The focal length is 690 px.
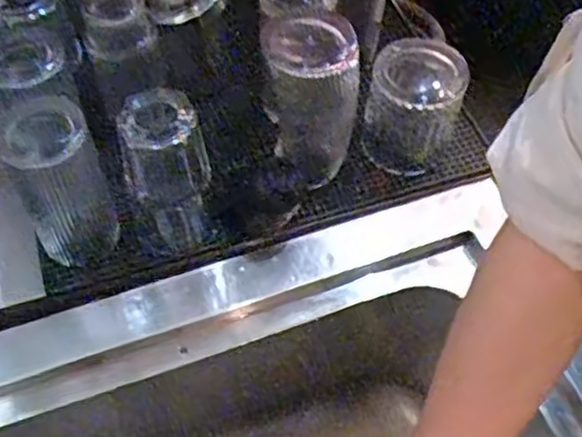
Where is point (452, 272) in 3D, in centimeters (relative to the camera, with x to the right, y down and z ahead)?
(14.4, 4.8, 62.2)

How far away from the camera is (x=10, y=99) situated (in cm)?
50.1

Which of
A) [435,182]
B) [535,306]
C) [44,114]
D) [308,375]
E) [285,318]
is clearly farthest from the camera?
[308,375]

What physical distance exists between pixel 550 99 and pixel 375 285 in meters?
0.279

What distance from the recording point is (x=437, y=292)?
62.3 cm

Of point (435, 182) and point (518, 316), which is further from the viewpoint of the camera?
point (435, 182)

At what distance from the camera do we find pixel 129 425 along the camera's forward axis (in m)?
0.697

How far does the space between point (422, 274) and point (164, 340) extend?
0.234 metres

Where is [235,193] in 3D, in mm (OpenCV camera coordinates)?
(-48, -22, 592)

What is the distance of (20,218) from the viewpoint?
21.64 inches

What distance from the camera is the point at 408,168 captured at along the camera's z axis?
645mm

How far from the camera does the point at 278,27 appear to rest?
534 millimetres

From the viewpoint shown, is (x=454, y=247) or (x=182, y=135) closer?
(x=182, y=135)

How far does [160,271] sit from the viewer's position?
0.601 metres

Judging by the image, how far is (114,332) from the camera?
0.559 m

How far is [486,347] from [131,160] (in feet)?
0.978

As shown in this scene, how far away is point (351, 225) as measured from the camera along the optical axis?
2.056ft

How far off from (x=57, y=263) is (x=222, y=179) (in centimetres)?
15.9

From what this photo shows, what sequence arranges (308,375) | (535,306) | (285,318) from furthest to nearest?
(308,375) > (285,318) > (535,306)

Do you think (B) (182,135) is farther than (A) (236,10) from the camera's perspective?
No

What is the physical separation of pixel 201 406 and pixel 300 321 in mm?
191

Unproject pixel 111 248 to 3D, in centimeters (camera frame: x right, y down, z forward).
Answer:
(-15.4, 2.6, 58.2)

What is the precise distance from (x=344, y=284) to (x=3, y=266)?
29.1 centimetres
